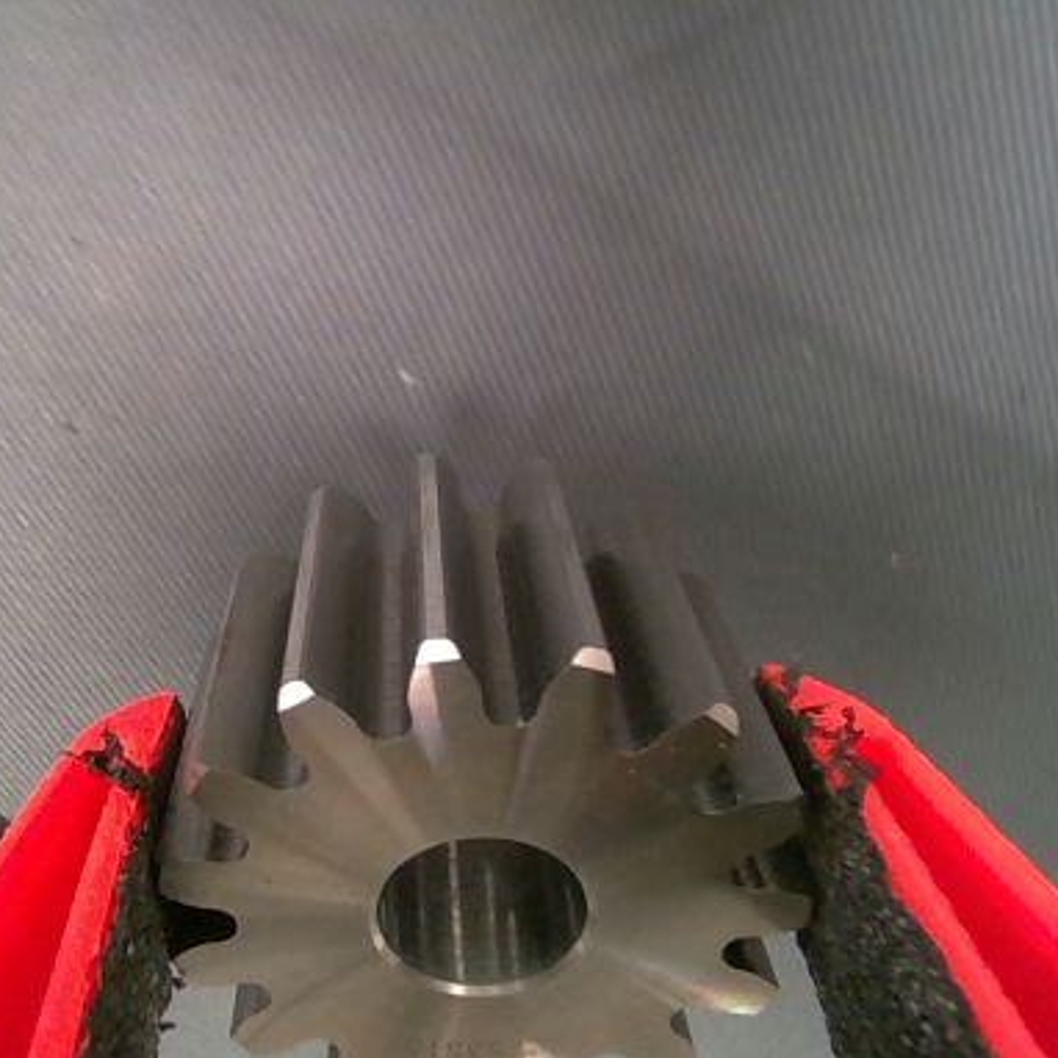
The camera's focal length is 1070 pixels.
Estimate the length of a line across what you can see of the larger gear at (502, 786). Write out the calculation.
Actual span ≈ 4.3 cm
Edges: (182, 766), (799, 805)
Span in the image = √((799 − 182)² + (805 − 766)²) = 618 px
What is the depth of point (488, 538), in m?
0.09
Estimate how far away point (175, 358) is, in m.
0.11
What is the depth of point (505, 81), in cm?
9.8
